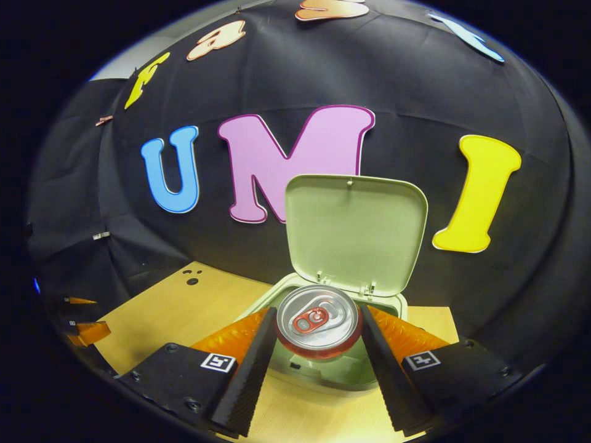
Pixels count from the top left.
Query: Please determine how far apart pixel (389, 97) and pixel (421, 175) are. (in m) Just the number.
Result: 0.179
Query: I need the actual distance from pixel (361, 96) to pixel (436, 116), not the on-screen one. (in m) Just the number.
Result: 0.145
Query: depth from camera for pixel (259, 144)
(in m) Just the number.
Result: 0.391
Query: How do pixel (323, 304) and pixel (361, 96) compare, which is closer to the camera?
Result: pixel (323, 304)
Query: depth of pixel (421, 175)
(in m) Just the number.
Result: 0.302
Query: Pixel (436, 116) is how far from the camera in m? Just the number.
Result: 0.234
